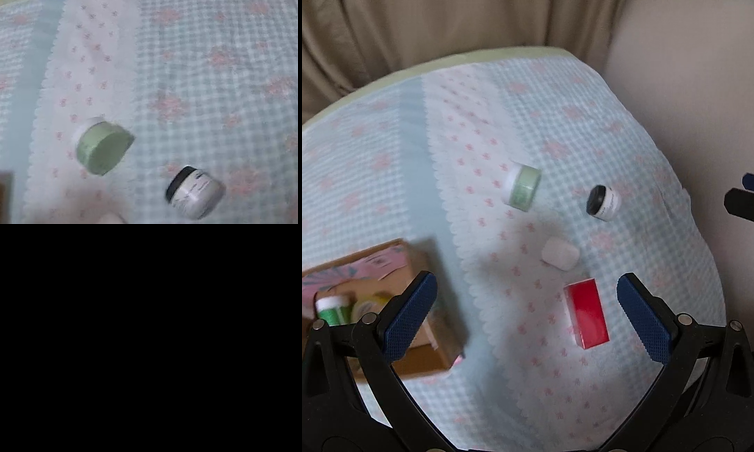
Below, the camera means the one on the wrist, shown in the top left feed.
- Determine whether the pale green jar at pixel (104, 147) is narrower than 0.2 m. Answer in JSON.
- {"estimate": true}
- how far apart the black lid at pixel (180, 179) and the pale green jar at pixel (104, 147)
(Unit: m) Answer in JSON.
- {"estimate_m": 0.103}
